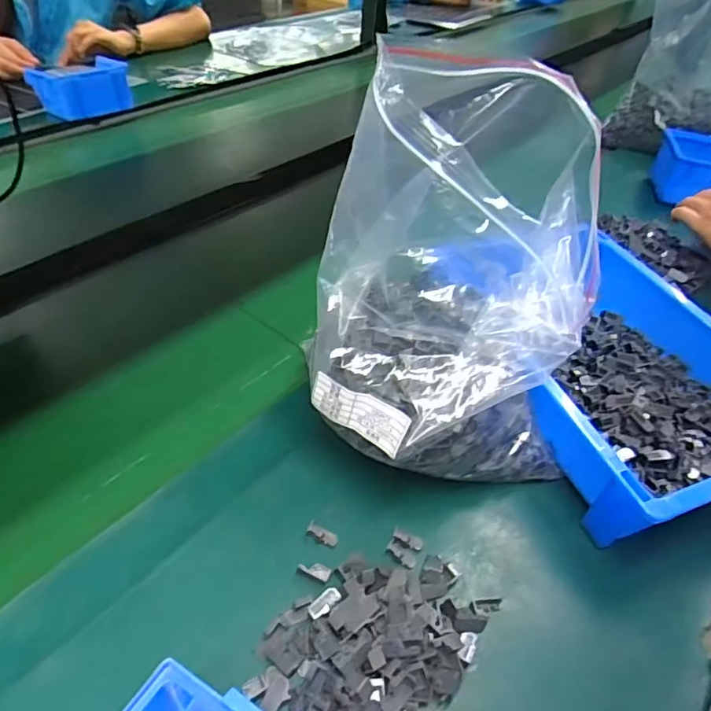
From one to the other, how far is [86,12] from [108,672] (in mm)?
1354

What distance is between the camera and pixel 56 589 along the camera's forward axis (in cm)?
34.6

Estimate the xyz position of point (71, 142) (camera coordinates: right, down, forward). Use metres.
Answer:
(-0.448, -0.335, 0.866)

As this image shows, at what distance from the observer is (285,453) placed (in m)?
0.43

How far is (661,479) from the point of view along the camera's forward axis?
1.369ft

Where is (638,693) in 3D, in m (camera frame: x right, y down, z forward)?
(0.171, 0.204, 0.332)

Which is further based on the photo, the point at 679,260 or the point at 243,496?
the point at 679,260

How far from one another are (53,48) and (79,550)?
124.0cm

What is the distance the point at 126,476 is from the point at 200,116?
0.77 m

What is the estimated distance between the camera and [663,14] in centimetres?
92.0

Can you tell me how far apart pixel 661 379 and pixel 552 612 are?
0.25 m

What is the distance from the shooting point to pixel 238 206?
2.284 ft

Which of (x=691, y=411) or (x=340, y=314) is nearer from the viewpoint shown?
(x=340, y=314)

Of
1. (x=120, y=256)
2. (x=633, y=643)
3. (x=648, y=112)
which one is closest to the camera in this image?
(x=633, y=643)

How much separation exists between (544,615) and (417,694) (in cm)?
10.5

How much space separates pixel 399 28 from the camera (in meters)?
1.55

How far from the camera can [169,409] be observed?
0.46 metres

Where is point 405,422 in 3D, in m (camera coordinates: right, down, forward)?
(0.032, 0.043, 0.349)

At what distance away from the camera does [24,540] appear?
0.37 m

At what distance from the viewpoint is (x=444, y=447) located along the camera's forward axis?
14.65 inches

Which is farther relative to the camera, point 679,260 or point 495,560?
point 679,260

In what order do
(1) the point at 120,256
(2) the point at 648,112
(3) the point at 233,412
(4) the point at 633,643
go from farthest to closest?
(2) the point at 648,112 → (1) the point at 120,256 → (3) the point at 233,412 → (4) the point at 633,643

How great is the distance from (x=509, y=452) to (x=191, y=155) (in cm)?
81.3
